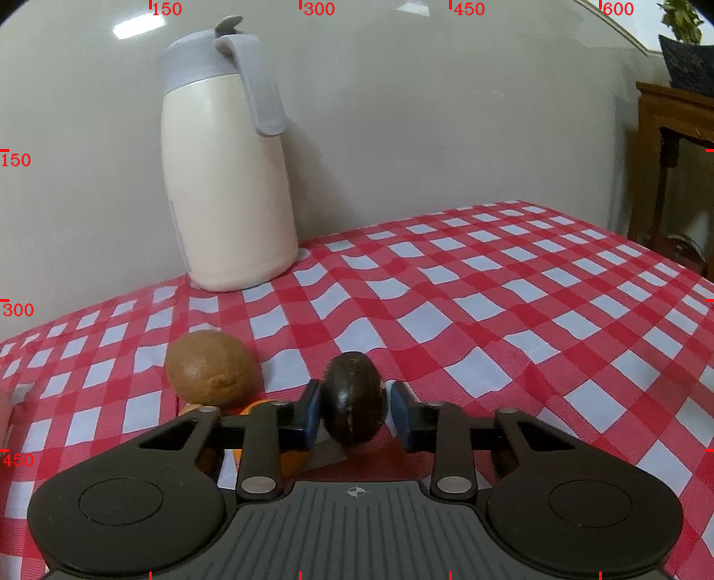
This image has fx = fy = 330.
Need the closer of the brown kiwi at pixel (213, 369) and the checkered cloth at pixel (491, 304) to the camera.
the brown kiwi
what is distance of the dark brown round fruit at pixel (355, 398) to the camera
~12.3 centimetres
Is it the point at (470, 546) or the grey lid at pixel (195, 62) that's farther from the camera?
the grey lid at pixel (195, 62)
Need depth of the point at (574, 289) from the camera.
~25.6 centimetres
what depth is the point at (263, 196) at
~28.6 centimetres
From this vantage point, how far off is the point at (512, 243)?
~35.2 centimetres
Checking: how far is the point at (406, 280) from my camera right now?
~29.0 centimetres
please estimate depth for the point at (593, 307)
~22.9 centimetres
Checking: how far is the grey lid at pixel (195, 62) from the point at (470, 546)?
~34.0 centimetres
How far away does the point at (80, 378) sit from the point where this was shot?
~20.8 centimetres
